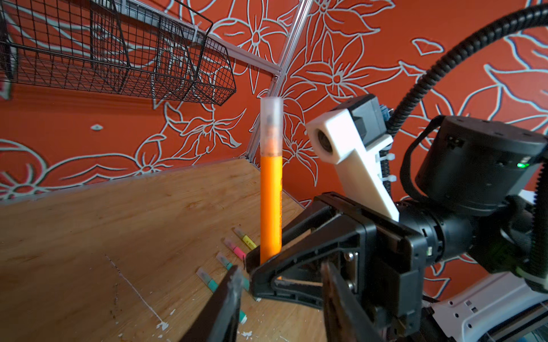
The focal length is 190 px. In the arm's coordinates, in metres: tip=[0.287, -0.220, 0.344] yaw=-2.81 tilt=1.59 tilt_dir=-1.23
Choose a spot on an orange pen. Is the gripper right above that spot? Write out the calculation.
Orange pen: pixel (270, 207)
Spot straight below the gripper: below the picture
Offset right in the picture ≈ -0.006 m
Offset up in the picture ≈ 0.042 m
Picture right, in the arm's axes = (cos(yaw), sin(yaw)) = (cos(-2.81), sin(-2.81)) = (-0.946, -0.326)
Picture up, in the arm's axes = (-sin(yaw), cos(yaw)) = (0.326, -0.946)
Move = offset right × picture right + offset up × picture up = -0.006 × (-0.946, -0.326) + 0.042 × (0.326, -0.946) = (0.019, -0.038) m
Target = tip + move = (0.287, -0.220) + (0.019, -0.038) = (0.306, -0.258) m
Length of the move = √(0.019² + (-0.038)²) = 0.042 m
Lined up (within 0.02 m)? 0.042 ≥ 0.02, so no
